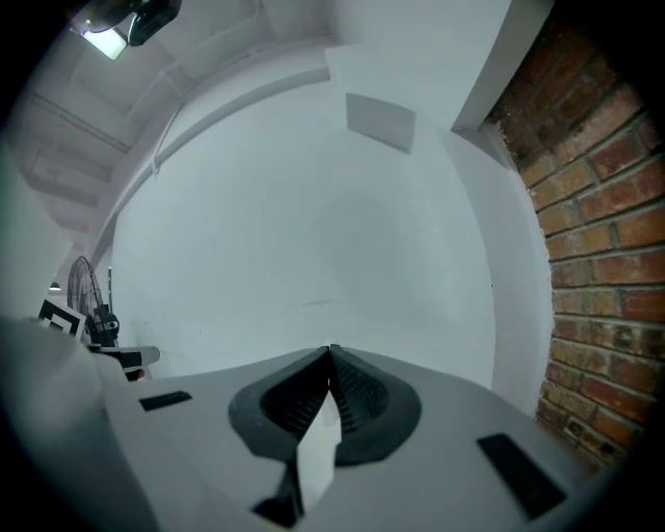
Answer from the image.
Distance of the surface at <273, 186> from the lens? Close to 45.3 centimeters.
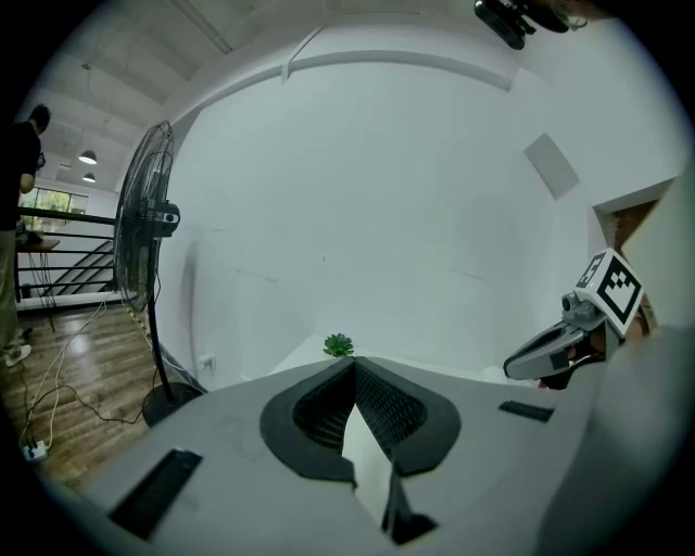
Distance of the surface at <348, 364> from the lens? Close to 9.7 centimeters.
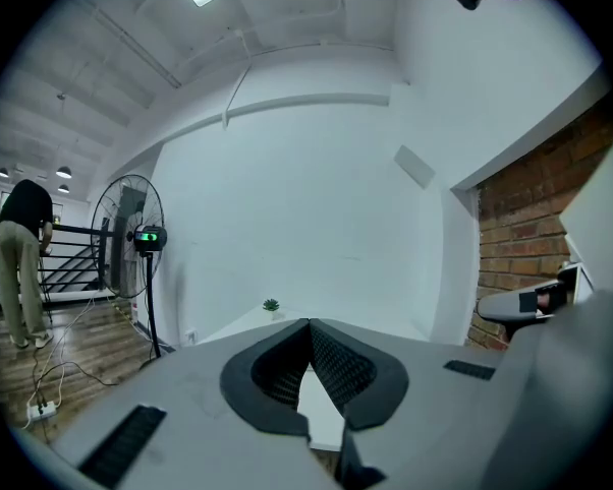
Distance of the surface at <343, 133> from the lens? Close to 77.4 centimeters.
